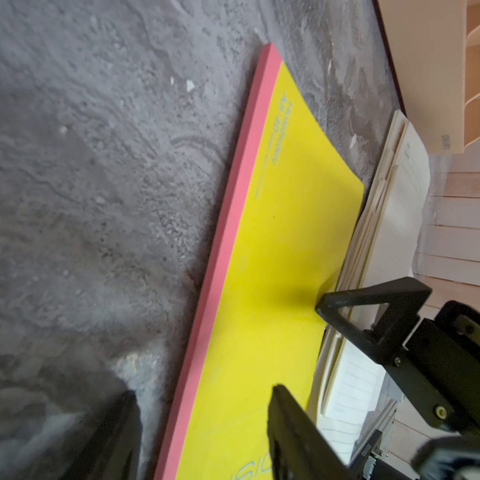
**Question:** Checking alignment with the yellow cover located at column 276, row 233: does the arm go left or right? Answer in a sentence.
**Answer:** Horizontally, the yellow cover located at column 276, row 233 is offset from the gripper to the right.

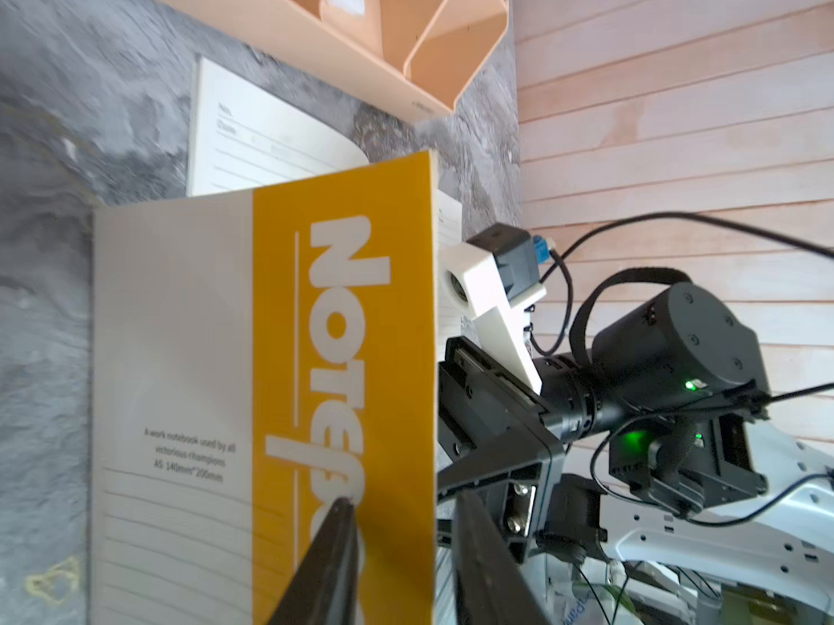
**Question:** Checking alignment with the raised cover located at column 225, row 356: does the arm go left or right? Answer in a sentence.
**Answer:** Horizontally, the raised cover located at column 225, row 356 is offset from the gripper to the left.

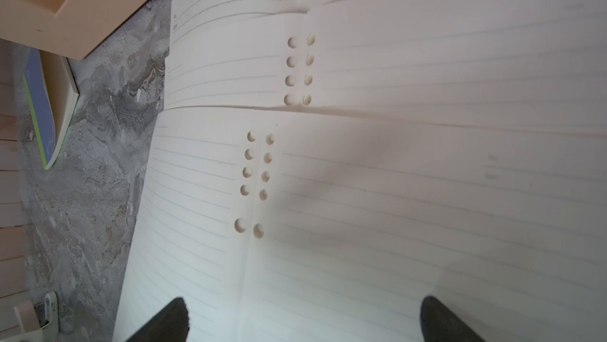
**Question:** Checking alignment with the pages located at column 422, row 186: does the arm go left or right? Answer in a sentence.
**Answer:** Horizontally, the pages located at column 422, row 186 is offset from the gripper to the right.

